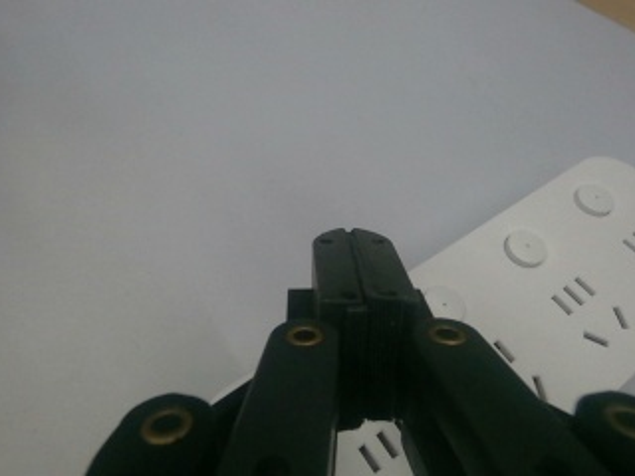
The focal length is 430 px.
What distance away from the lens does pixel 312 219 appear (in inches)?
7.78

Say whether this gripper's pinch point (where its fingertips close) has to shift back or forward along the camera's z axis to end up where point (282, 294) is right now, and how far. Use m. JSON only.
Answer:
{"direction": "forward", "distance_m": 0.064}

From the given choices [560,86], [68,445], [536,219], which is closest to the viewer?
[68,445]

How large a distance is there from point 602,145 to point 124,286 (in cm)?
25.2

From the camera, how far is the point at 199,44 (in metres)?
0.261

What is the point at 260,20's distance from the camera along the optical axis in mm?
280

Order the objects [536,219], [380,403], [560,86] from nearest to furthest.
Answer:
[380,403]
[536,219]
[560,86]

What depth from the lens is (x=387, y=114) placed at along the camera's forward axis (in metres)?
0.239

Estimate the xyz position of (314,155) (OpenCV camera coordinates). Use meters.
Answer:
(-0.002, -0.042, 0.219)

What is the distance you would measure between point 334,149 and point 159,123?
0.092 m

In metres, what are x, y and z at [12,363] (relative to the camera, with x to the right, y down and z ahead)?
(-0.111, 0.046, 0.152)

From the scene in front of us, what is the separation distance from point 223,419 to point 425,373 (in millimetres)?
30

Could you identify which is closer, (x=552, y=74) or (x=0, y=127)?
(x=0, y=127)

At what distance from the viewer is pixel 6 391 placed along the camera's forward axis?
147 millimetres

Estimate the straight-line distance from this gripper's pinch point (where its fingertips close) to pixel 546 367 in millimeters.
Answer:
78

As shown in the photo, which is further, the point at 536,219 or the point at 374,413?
the point at 536,219

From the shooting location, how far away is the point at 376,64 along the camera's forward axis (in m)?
0.263

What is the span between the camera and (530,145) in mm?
235

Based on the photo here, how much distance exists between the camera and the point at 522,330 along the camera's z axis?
0.466 ft

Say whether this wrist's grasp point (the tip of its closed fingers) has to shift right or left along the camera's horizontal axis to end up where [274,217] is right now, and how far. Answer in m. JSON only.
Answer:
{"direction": "left", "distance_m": 0.024}

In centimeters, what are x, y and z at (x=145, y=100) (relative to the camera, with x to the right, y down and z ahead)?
(-9.4, -7.6, 23.2)

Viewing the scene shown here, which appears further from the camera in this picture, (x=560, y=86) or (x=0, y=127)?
(x=560, y=86)

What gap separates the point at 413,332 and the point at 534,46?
28.5 cm

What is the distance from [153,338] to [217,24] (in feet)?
0.682

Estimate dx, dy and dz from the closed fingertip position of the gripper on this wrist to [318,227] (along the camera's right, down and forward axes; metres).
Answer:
(-0.004, -0.011, 0.083)

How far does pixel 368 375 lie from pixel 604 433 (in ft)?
0.113

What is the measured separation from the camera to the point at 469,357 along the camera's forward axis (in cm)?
6.4
